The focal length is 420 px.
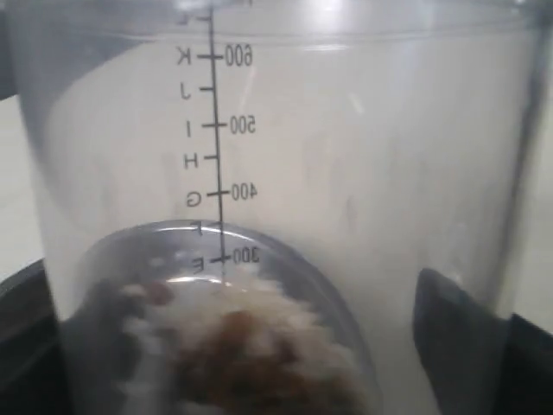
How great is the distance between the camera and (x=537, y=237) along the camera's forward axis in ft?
1.04

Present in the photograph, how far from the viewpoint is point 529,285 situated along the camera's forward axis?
288 millimetres
